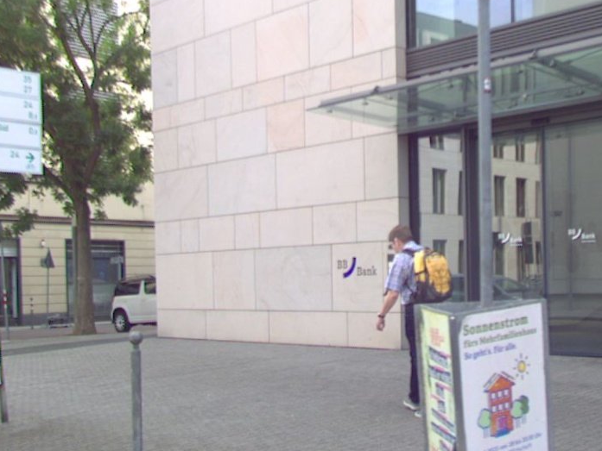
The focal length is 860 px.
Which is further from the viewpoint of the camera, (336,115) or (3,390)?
(336,115)

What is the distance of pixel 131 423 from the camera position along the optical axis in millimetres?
8249

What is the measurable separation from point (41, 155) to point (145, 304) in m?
16.9

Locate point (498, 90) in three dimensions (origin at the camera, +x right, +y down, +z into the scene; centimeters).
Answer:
(98, -64, 424)

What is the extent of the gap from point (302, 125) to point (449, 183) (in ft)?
9.06

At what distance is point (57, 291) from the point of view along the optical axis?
3609cm

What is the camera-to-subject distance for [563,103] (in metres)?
11.4

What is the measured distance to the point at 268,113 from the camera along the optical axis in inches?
623

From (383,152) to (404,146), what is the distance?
35 centimetres

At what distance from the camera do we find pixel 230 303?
16.5 m

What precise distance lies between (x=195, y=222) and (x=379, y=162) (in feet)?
16.1

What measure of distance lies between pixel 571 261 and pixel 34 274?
69.5 feet

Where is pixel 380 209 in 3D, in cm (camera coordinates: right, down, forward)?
(129, -24, 1376)

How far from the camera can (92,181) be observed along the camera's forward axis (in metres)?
23.7

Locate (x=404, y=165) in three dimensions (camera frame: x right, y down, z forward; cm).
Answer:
(165, -92, 1354)

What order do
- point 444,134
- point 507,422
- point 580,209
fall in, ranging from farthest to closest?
1. point 580,209
2. point 444,134
3. point 507,422

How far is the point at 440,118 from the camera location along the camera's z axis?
12655 mm

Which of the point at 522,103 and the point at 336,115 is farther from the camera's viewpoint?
the point at 336,115

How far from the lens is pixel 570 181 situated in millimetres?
31931

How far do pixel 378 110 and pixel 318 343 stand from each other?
13.0 ft

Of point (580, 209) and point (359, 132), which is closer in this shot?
point (359, 132)

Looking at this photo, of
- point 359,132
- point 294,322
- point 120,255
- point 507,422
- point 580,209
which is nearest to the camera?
point 507,422

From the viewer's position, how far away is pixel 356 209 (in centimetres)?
1414
